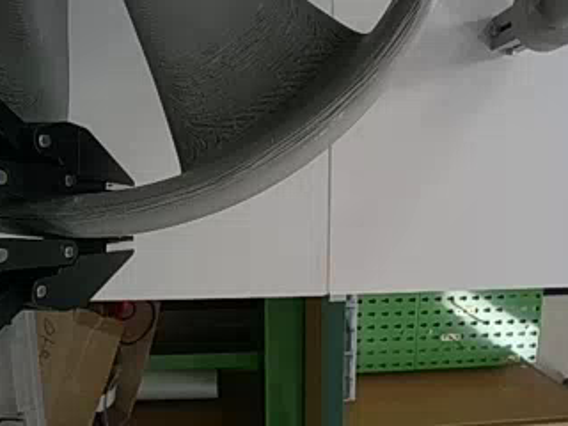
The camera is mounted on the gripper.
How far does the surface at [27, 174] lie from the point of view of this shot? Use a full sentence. The distance from the camera to the surface at [27, 174] is 105 millimetres.
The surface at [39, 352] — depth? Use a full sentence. The z-distance from the camera to the surface at [39, 352] is 733 millimetres.
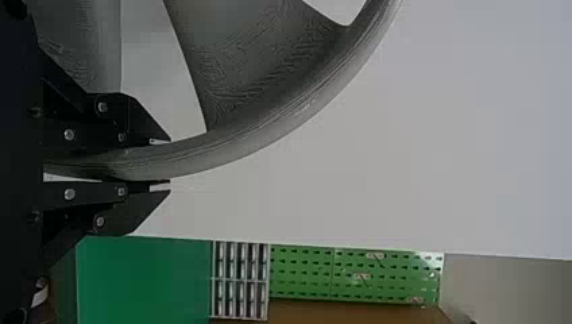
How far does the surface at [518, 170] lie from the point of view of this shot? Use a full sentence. The distance from the camera to the surface at [518, 170] is 357 millimetres.
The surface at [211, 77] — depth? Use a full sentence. The z-distance from the camera to the surface at [211, 77] is 138 millimetres.
